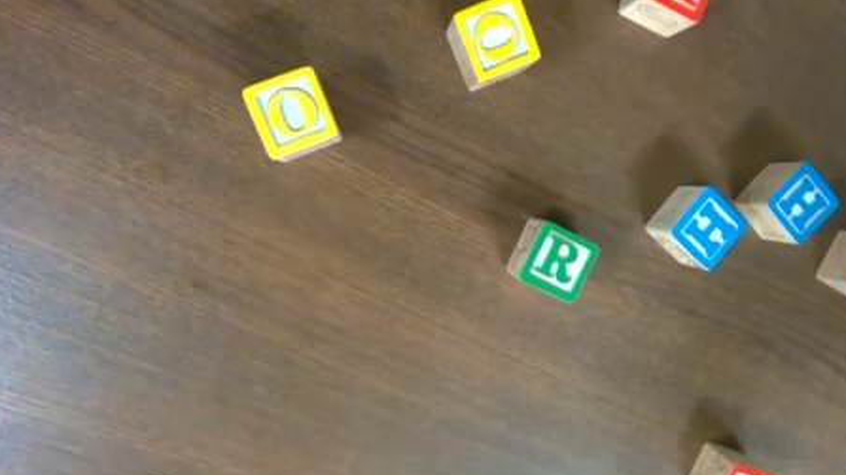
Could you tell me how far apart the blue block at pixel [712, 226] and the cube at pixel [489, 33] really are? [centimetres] 13.8 cm.
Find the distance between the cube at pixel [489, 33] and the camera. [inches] 10.3 in.
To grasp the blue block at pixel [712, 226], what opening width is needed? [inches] 1.2 in.
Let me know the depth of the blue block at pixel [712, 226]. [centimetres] 29.7 cm.
